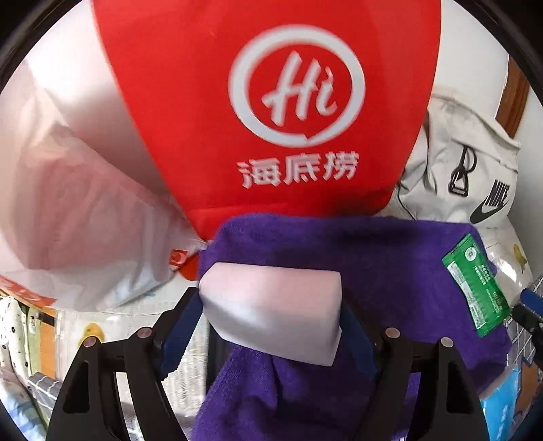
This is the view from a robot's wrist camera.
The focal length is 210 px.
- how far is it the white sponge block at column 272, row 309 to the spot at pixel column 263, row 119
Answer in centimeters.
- Roughly 11.1 cm.
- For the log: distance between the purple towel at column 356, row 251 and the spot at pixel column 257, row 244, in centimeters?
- Roughly 10.4 cm.
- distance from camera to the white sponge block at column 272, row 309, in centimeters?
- Roughly 9.2 cm.
